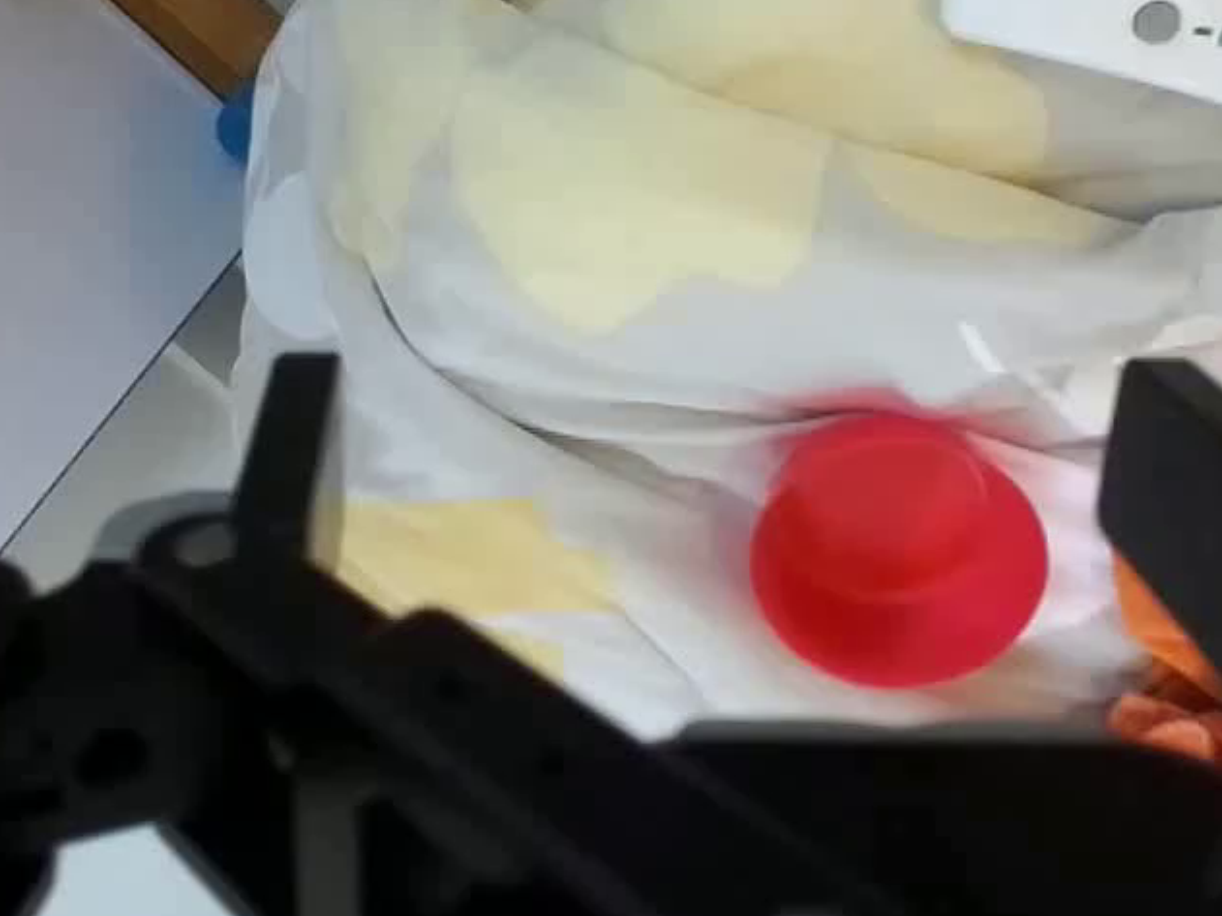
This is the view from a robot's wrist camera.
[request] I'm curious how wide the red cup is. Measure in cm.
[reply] 11.5 centimeters.
